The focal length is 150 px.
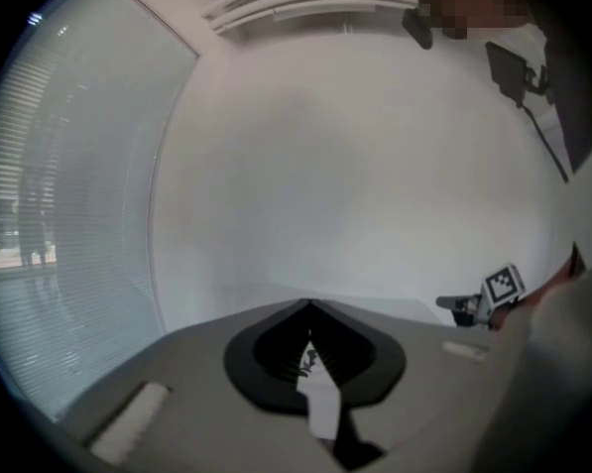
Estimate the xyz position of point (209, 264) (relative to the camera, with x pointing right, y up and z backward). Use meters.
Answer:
(-0.470, -0.153, -0.754)

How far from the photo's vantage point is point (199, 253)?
752mm

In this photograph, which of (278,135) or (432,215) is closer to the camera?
(432,215)

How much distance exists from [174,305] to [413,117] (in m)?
1.68

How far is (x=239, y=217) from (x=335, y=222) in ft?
1.51

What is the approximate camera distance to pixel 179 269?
74.2cm

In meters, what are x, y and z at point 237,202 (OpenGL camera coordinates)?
(-0.291, 0.166, -0.709)

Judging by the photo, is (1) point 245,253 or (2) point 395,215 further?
(1) point 245,253

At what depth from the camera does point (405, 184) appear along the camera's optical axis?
0.54 metres

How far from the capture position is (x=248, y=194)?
69.7 centimetres

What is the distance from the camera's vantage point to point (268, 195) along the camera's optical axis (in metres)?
0.68

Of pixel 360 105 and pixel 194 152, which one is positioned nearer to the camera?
pixel 360 105

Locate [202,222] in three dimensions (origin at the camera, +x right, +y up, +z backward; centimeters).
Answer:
(-50.6, 7.2, -74.3)

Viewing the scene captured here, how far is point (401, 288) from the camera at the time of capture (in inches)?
22.75

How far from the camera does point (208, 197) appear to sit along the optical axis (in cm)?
73.0

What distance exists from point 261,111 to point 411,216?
921mm

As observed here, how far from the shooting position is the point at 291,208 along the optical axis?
2.187ft

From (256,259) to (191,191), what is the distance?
53.0 cm

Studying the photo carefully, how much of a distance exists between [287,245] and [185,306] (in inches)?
29.96

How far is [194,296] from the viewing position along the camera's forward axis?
766 millimetres

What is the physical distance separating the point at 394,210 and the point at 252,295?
77.2 centimetres
